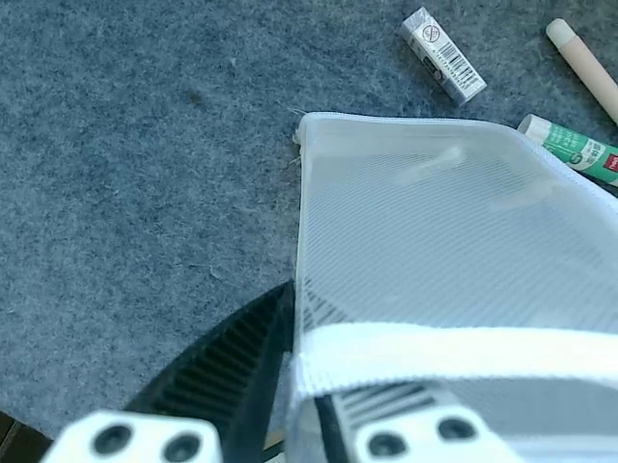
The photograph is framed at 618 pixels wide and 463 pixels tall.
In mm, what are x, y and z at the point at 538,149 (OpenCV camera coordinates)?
(124, -45, 237)

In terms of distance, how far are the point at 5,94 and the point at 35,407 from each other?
0.639ft

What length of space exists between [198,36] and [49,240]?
0.506 ft

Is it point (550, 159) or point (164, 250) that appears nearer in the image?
point (550, 159)

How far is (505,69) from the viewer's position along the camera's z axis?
0.254 meters

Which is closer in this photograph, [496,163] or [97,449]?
[97,449]

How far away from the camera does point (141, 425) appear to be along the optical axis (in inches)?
2.96

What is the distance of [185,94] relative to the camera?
0.264 metres

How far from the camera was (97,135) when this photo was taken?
0.875 feet

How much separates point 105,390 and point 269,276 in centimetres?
12.3

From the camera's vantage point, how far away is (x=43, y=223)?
0.885 ft

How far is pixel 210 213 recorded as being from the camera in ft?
0.872

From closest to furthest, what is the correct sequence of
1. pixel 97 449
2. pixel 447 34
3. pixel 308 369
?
pixel 97 449 → pixel 308 369 → pixel 447 34

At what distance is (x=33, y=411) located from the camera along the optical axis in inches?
10.68

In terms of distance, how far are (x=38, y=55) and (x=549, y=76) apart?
1.002 feet

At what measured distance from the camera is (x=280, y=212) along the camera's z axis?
264 millimetres

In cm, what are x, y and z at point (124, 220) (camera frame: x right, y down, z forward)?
(-11.2, -0.7, 26.8)
